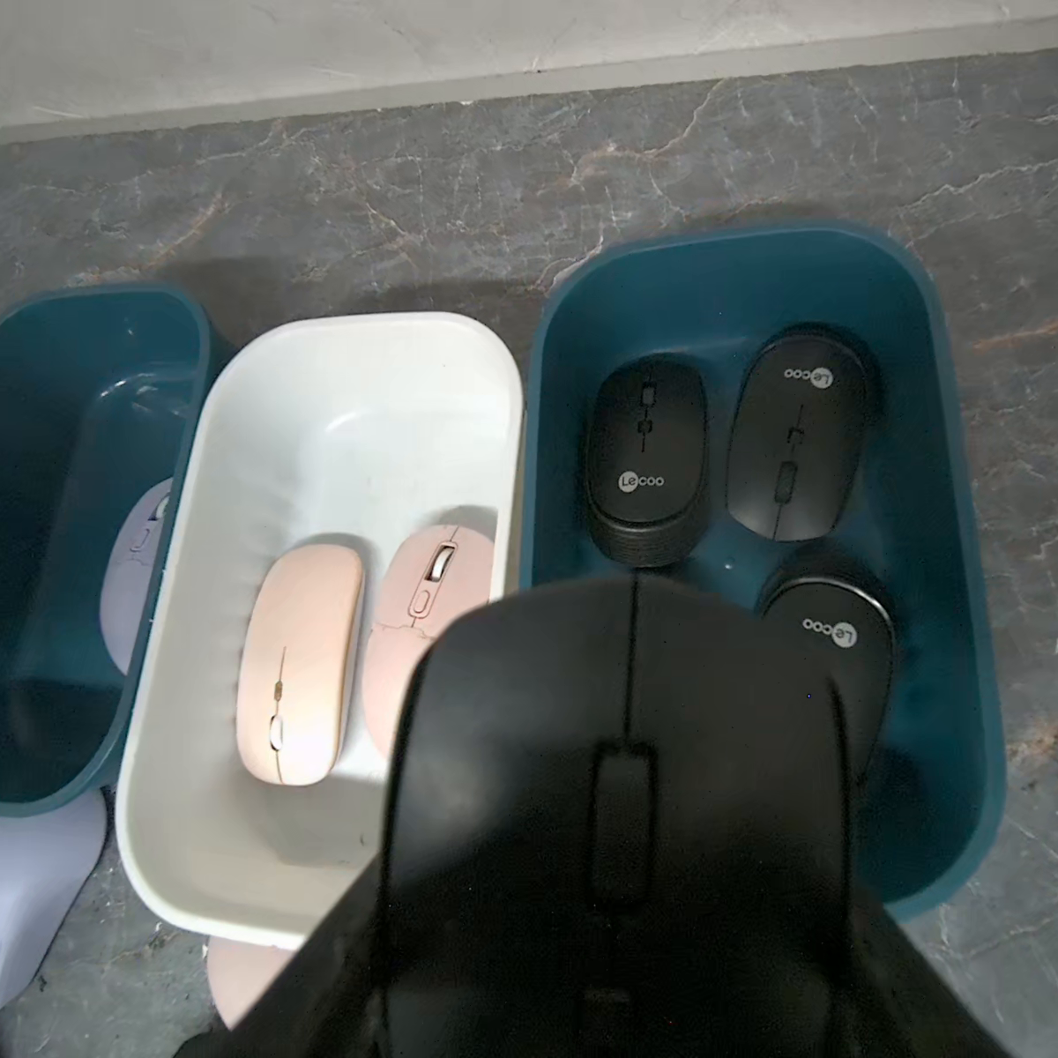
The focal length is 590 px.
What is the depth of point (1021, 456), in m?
0.27
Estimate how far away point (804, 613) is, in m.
0.24
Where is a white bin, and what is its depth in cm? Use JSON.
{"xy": [357, 431], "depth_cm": 32.7}
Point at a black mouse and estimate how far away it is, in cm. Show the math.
Pixel: (804, 409)
Edges: (770, 538), (825, 330)
Size in the image = √((825 − 770)² + (538 − 330)²) = 215 px
Actual size ≈ 9.1 cm
Distance from the camera = focal length × actual size / size in the image = 590 × 9.1 / 215 = 25.0 cm
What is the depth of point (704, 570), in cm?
28.1
